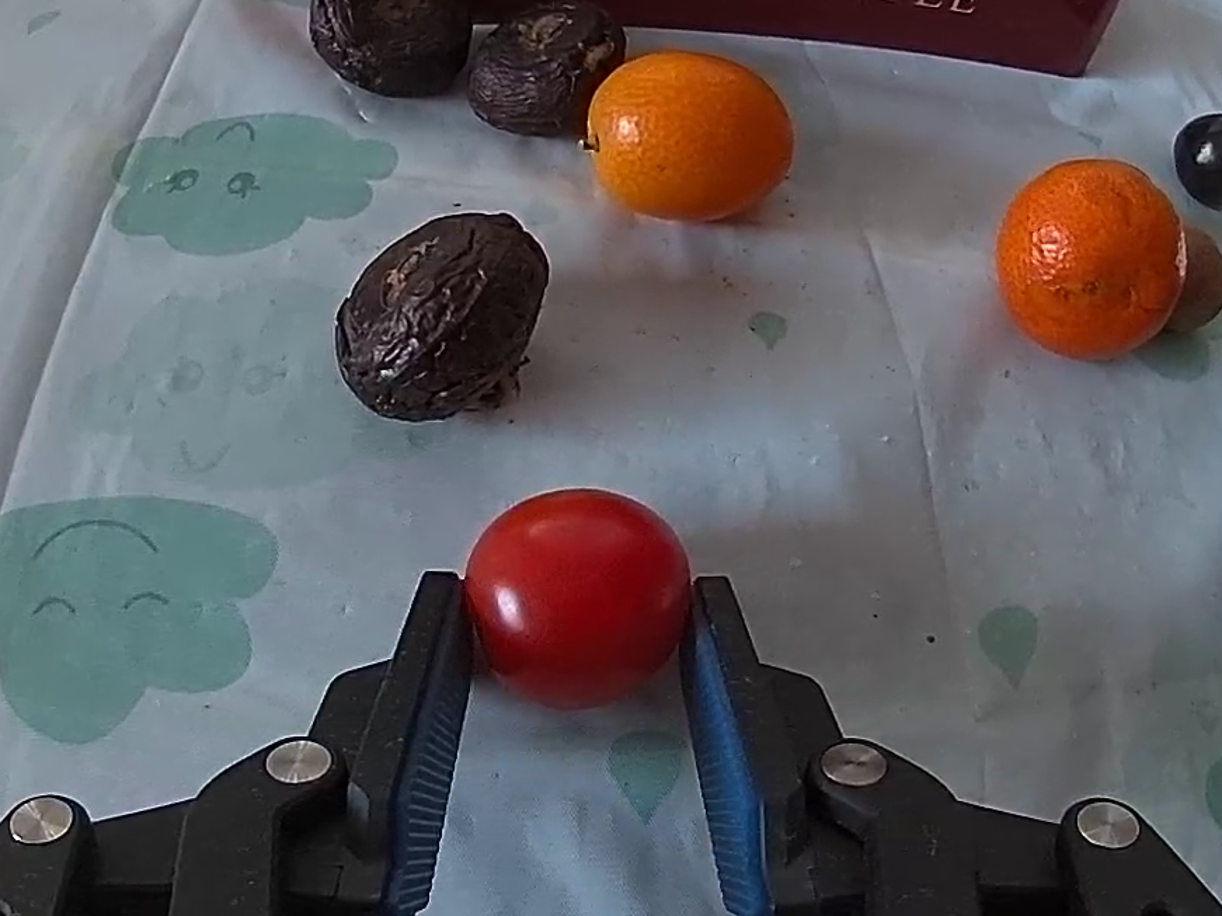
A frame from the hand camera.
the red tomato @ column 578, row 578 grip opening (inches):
1.2
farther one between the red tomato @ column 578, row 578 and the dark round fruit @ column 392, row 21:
dark round fruit
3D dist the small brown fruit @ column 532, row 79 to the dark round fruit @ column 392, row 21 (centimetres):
3.7
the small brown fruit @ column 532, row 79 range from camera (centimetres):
17.4
